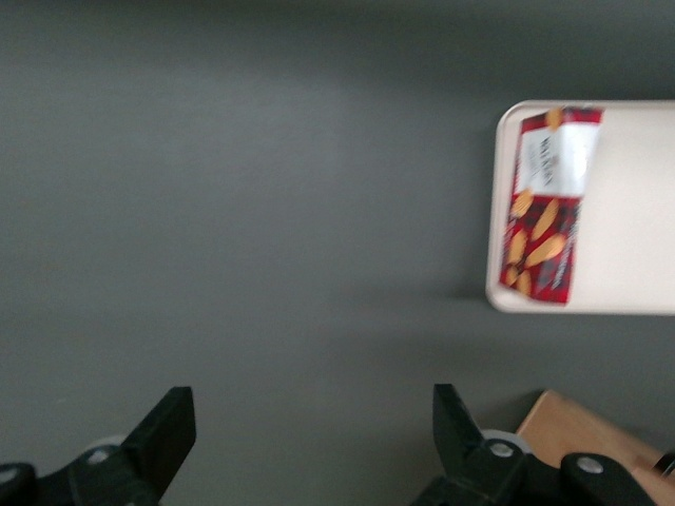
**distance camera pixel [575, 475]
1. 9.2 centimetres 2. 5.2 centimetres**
1

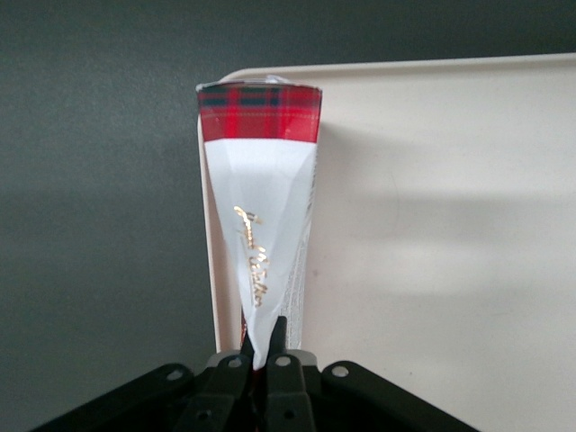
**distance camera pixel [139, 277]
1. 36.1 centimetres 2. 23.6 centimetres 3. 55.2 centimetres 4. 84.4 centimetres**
2

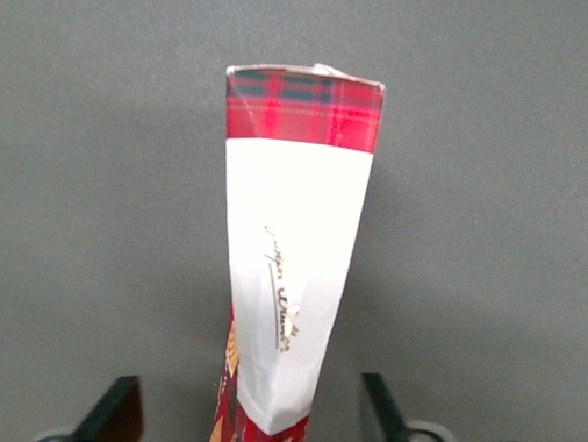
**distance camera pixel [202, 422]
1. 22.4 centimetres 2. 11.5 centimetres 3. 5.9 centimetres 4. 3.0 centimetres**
1

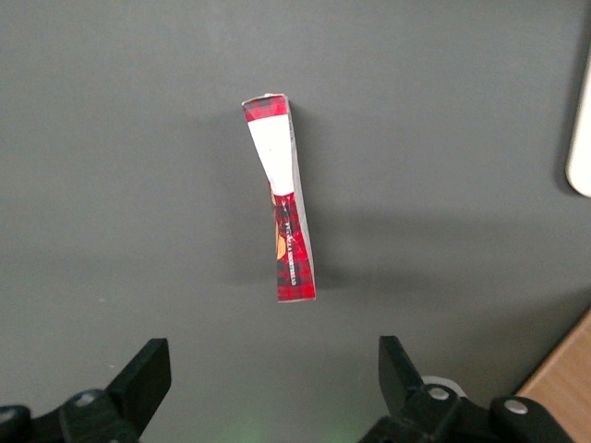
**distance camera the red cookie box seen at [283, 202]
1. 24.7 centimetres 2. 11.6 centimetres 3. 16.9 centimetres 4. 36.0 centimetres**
4

